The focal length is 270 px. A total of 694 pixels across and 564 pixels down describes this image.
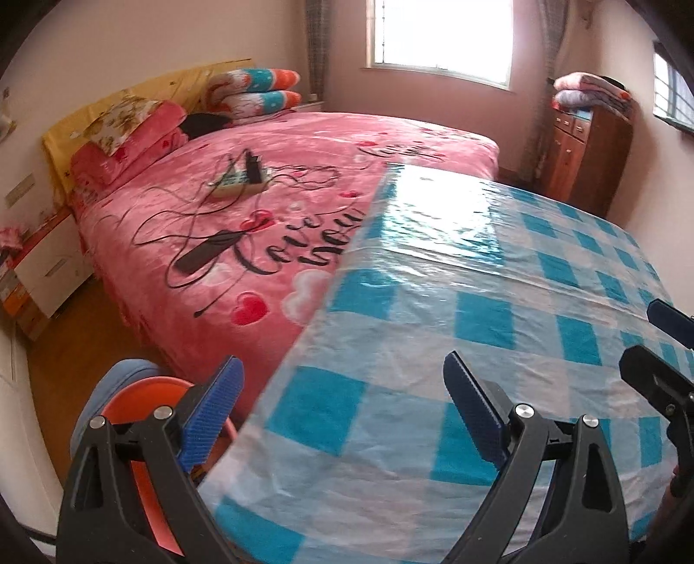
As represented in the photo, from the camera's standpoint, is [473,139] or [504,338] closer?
[504,338]

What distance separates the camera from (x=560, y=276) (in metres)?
0.244

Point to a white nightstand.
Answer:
[48,260]

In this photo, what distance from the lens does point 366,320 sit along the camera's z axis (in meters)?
0.213

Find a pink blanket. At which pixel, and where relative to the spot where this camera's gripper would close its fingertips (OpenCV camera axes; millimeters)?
[282,195], offset (-146, -247, 479)

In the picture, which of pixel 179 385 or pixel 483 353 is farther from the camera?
pixel 179 385

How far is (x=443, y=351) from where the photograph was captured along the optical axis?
0.188 m

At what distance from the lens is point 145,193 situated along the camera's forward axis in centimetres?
75.9

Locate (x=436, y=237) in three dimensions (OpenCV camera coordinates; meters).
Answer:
(0.110, -0.053, 0.296)

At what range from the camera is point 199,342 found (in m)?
0.326

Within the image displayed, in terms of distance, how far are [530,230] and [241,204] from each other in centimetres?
59.9

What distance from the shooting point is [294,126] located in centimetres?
126.5

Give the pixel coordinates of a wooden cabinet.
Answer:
(586, 152)

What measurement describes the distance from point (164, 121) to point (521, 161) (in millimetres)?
2829

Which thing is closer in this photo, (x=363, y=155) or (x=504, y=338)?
(x=504, y=338)

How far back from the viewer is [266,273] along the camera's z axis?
39.4cm

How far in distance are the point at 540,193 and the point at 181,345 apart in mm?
2417

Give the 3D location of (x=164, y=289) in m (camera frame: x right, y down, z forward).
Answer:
(-0.310, 0.011, 0.387)

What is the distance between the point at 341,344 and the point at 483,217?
0.926 feet

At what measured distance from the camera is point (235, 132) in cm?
128.9
